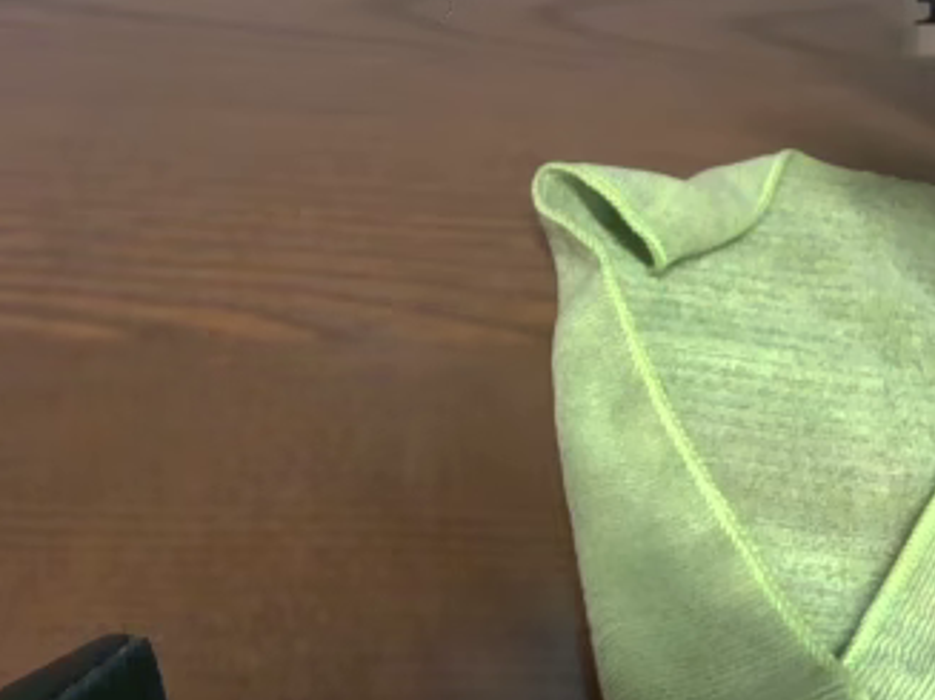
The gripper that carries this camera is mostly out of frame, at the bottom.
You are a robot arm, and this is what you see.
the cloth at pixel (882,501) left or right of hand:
Right.
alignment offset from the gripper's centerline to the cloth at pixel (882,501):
Right 0.094 metres; down 0.094 metres.
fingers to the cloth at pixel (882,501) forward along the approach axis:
0.169 metres.
